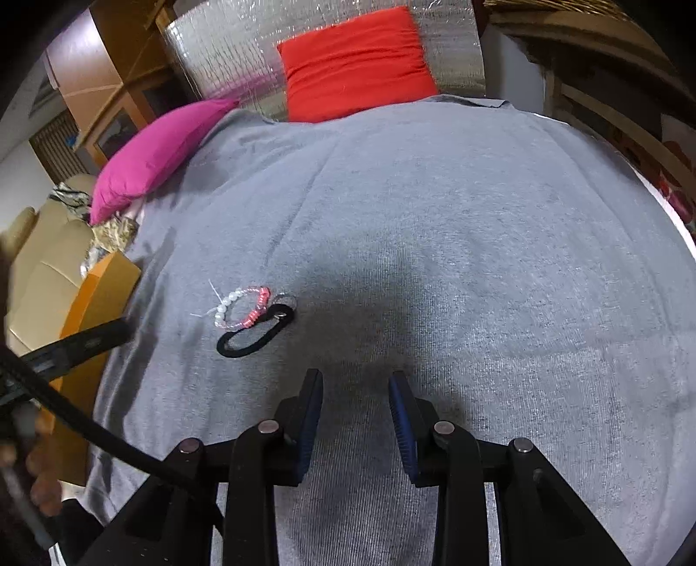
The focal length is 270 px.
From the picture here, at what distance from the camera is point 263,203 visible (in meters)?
0.30

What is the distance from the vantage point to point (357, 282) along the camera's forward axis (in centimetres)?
18.3

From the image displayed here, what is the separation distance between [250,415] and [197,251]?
9.28 inches

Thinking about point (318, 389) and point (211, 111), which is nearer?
point (318, 389)

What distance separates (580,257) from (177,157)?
64.6cm

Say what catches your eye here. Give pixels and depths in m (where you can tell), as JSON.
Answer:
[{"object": "black hair tie", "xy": [252, 334]}, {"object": "box", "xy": [100, 296]}, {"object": "red cushion", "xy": [357, 61]}, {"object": "grey blanket", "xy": [435, 218], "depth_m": 0.199}, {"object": "pink cushion", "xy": [161, 148], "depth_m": 0.362}, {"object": "beige sofa", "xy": [39, 257]}]

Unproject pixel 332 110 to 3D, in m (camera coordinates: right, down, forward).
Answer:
(-0.051, -0.474, 0.518)

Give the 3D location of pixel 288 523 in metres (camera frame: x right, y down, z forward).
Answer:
(-0.036, 0.120, 0.108)

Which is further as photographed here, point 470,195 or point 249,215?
point 249,215

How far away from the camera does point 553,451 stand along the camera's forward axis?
9.3 cm

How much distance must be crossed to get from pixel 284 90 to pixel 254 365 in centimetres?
93.1

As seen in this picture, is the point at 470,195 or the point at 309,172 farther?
the point at 309,172

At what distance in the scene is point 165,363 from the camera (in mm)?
205

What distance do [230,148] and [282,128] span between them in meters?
0.14

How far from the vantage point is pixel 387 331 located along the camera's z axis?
0.520ft

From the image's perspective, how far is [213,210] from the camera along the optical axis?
1.152 ft

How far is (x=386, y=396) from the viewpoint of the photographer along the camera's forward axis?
0.14 m

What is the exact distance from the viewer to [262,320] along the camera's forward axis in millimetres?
185
